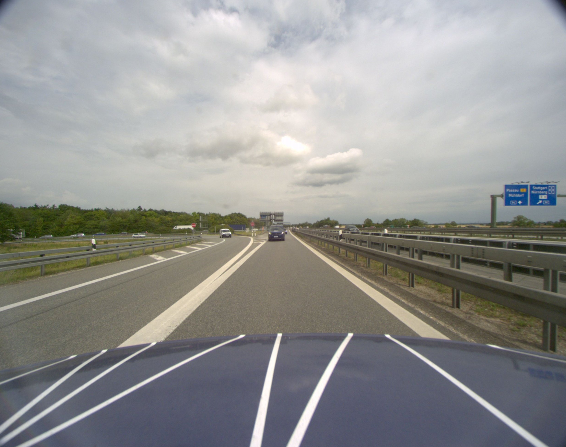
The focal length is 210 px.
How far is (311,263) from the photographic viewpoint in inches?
364

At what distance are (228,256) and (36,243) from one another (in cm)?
8226

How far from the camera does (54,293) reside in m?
5.76

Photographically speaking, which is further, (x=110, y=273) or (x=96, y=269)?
(x=96, y=269)

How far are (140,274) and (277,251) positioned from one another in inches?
313

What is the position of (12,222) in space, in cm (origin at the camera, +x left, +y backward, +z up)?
(7499, -5678, 13)

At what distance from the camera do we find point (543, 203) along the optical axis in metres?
39.8

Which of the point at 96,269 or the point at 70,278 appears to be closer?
the point at 70,278

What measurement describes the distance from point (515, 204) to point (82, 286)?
196ft

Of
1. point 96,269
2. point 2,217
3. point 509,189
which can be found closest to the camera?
point 96,269

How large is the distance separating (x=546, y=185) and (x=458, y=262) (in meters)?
58.9

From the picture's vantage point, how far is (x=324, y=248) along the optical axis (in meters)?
15.1

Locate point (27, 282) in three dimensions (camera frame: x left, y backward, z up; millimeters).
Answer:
(9410, -7486, -2168)

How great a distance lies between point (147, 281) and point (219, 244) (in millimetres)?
15779

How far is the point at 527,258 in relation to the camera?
13.2ft

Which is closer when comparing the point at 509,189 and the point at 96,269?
the point at 96,269

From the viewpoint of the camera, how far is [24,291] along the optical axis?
20.1 ft

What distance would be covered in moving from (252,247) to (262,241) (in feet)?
22.4

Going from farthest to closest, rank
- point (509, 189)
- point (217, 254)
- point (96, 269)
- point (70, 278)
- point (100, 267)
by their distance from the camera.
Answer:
point (509, 189), point (217, 254), point (100, 267), point (96, 269), point (70, 278)

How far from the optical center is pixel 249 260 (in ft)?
34.4

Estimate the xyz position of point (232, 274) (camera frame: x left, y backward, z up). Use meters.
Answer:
(1.84, -7.51, -1.84)

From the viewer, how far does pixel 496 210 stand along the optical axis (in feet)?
130

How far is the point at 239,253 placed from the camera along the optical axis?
1337 cm
